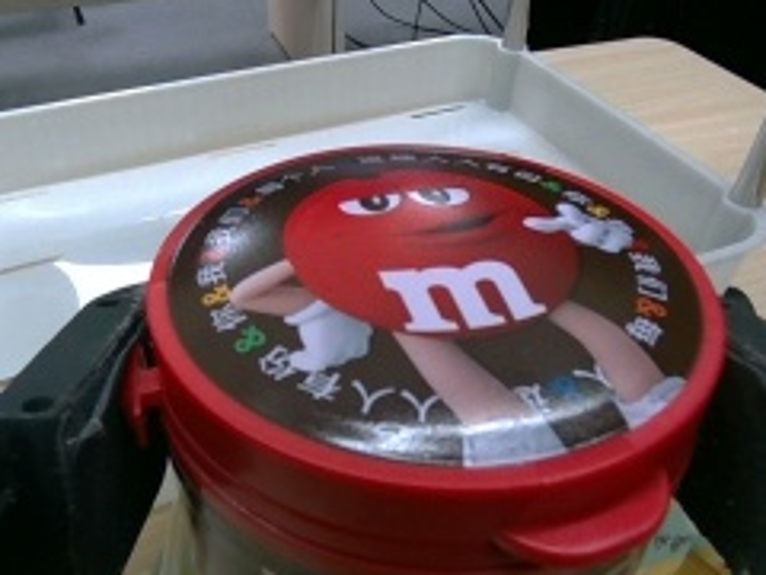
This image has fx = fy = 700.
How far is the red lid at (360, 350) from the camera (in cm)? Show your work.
Actual span ≈ 5.7 cm
Edges: (150, 327), (712, 389)
Span in the image = √((712 − 150)² + (389 − 327)²) = 565 px
Depth = focal length × actual span ÷ span in the image = 700 × 5.7 ÷ 565 = 7.1 cm
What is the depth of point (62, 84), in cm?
185.4
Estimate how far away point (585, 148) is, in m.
0.34
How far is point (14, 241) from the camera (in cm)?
30.1
